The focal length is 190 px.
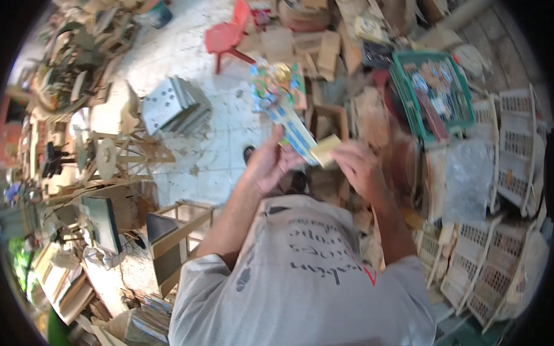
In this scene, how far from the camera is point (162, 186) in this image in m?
1.376

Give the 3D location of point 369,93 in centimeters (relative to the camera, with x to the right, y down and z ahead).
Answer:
(46.0, -39.9, 78.1)

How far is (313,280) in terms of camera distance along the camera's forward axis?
210 mm

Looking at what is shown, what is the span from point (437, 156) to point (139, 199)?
182.4cm

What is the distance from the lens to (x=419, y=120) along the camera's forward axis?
320 mm

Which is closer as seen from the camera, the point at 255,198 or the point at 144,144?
the point at 255,198

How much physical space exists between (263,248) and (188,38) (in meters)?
1.973

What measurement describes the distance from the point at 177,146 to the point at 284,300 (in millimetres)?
1468

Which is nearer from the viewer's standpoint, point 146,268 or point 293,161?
point 293,161

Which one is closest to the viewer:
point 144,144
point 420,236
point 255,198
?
point 255,198

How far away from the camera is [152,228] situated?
2.759 feet

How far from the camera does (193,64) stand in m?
1.318

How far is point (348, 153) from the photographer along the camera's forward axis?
317 millimetres

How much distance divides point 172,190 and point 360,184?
1.493m

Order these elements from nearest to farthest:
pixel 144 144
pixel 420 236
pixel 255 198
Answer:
pixel 255 198 < pixel 420 236 < pixel 144 144

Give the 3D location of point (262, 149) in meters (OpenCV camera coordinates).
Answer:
(-0.025, -0.042, 0.327)

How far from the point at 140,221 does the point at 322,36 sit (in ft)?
6.792

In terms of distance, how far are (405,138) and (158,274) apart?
1093 mm

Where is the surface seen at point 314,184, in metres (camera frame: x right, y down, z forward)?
(0.274, 0.087, 1.342)

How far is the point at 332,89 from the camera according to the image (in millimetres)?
1214

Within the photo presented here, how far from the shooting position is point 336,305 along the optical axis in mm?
170

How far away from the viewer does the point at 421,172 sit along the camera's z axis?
466mm
